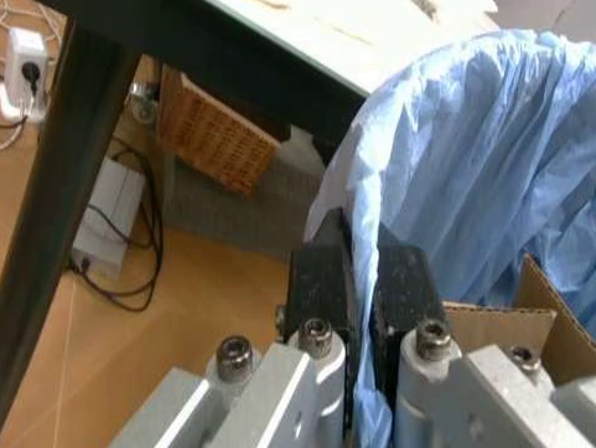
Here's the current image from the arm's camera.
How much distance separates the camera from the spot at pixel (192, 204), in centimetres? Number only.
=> 112.4
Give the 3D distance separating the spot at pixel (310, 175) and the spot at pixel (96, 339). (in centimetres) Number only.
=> 67.1
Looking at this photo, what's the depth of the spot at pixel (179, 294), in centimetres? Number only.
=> 102.7
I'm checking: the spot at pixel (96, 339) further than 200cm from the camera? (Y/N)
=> N
